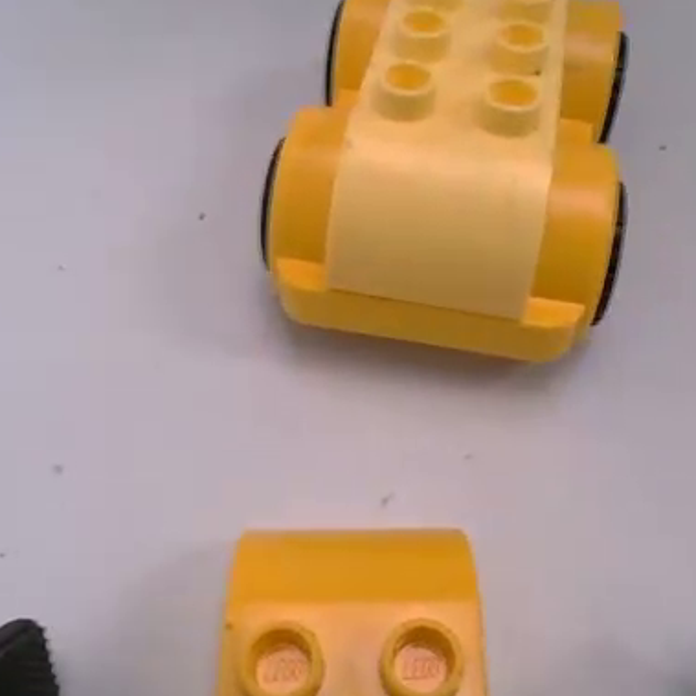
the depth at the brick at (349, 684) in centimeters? 8.4 cm
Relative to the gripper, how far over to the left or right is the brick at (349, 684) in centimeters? left: 0.5 cm
